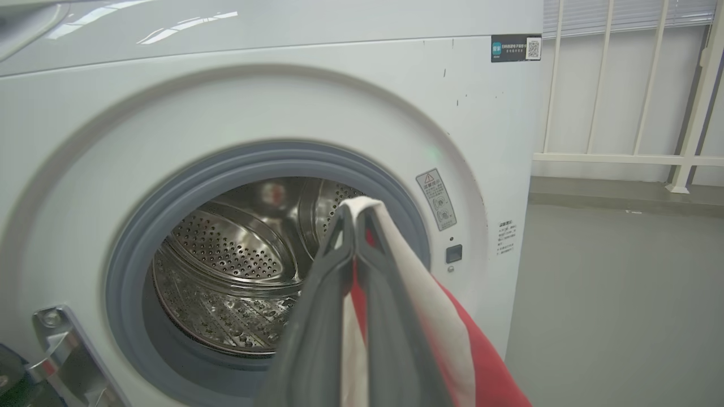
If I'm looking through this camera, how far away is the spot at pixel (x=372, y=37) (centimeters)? I'd say 23.1 cm.
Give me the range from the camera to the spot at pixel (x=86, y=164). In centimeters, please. Looks like 20.9 cm.
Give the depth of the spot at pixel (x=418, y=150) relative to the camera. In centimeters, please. Roughly 29.4 cm from the viewpoint.
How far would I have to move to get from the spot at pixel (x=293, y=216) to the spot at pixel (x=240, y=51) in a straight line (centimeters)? Straight line: 51.6 cm.
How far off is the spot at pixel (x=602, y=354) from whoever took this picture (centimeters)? Estimated at 68.1 cm.
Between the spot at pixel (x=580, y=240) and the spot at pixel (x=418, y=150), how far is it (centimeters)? My estimate is 122.7 cm.
